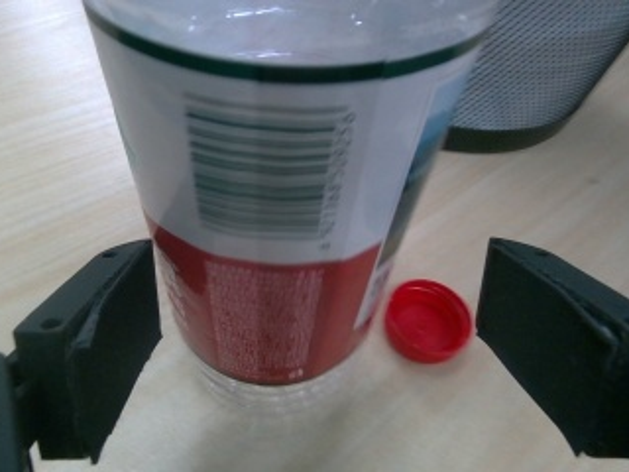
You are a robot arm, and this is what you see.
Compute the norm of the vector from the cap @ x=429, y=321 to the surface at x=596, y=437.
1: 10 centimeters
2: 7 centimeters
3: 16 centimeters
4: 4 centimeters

1

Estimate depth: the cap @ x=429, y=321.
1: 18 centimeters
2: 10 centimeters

1

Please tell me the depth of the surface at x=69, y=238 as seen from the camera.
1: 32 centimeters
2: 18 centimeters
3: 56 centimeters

2

